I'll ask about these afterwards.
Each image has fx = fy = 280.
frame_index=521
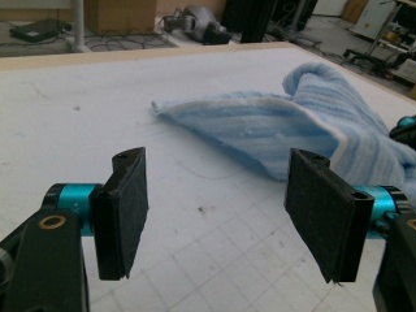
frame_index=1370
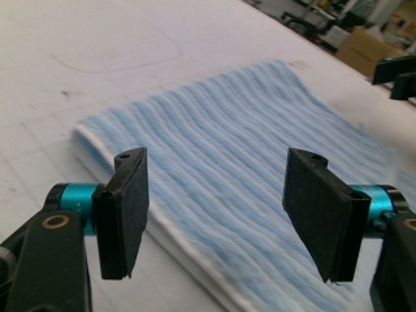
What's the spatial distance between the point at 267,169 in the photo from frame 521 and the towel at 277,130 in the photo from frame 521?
Roughly 1.4 in in a straight line.
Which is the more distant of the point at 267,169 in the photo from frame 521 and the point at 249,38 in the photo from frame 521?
The point at 249,38 in the photo from frame 521 sits farther back.
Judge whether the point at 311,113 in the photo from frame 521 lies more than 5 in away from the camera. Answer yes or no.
yes
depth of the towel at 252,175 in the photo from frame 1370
Looks like 8.4 in.
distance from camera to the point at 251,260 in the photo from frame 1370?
It's 6.4 in away.
